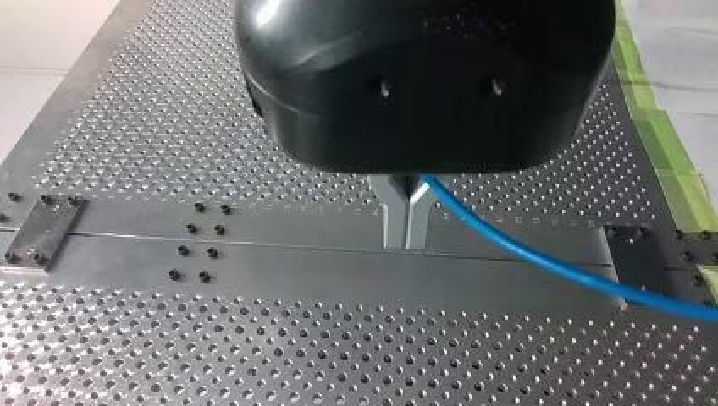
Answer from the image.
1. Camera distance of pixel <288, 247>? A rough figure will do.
54cm
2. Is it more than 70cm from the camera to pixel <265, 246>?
Nope
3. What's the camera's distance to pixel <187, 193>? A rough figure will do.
59cm
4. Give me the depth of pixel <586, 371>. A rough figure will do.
46cm
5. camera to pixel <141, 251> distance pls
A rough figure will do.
54cm
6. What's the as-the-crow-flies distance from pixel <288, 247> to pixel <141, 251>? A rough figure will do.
15cm
